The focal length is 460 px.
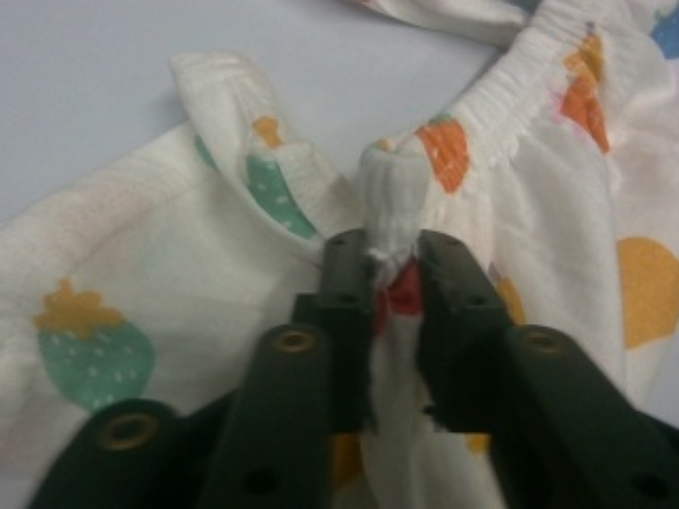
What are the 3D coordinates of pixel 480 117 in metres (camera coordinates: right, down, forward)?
(0.036, -0.035, 0.116)

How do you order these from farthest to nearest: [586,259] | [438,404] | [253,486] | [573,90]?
[573,90] > [586,259] > [438,404] > [253,486]

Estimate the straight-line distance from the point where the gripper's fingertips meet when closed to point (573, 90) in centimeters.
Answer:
7.5

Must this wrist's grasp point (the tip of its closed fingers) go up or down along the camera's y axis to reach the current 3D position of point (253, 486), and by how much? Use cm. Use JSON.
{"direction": "down", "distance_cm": 1.7}

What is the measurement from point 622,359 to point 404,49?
11.9 centimetres

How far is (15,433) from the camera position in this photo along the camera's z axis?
8.3 cm

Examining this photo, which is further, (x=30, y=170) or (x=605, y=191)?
(x=30, y=170)

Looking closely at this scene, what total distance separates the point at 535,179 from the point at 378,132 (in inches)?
2.06

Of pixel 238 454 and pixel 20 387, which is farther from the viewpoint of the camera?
pixel 20 387

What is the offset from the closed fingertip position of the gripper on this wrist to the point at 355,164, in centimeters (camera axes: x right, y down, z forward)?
(-0.7, -3.4, 2.4)

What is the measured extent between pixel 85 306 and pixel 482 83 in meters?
0.110

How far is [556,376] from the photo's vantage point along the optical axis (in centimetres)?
6.0

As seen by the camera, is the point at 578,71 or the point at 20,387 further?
the point at 578,71

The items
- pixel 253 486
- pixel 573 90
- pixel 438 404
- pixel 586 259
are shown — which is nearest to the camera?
pixel 253 486

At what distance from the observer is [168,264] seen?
0.099m

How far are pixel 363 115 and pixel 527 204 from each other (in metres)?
0.062

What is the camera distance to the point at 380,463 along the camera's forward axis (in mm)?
84

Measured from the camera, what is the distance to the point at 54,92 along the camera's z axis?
13.6cm

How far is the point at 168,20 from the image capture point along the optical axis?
0.152 metres

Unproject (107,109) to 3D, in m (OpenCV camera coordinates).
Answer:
(-0.068, -0.043, 0.136)

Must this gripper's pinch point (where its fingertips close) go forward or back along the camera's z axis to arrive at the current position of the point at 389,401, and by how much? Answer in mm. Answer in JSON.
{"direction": "back", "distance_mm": 26}

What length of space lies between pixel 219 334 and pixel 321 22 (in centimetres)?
11.7

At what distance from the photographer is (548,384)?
0.194ft

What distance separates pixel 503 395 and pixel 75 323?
0.260ft

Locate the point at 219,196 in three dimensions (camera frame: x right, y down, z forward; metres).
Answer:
(-0.027, -0.013, 0.105)

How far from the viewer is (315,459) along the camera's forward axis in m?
0.050

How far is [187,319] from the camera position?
0.310 feet
